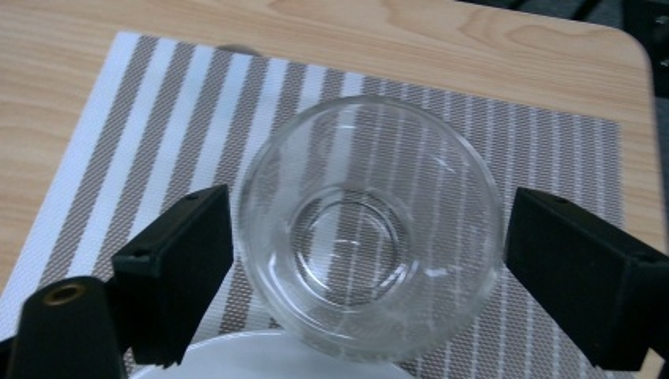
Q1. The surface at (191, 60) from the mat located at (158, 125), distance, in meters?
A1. 0.044 meters.

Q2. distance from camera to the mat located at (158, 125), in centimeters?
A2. 19.0 centimeters.

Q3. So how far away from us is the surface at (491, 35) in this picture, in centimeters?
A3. 21.4 centimeters.

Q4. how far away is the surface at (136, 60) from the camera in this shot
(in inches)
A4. 7.9 inches.

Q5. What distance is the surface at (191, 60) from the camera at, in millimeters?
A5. 202 millimeters.

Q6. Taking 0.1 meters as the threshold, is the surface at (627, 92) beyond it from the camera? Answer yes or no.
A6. Yes.

